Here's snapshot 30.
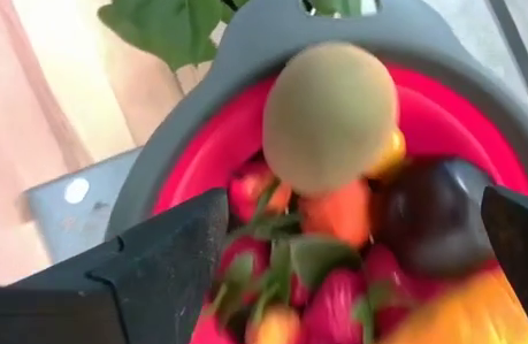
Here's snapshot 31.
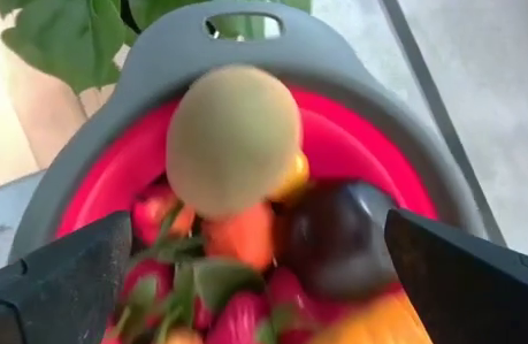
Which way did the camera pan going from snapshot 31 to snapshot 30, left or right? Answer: Left
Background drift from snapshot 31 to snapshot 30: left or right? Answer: Right
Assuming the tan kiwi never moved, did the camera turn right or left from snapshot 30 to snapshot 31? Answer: Right
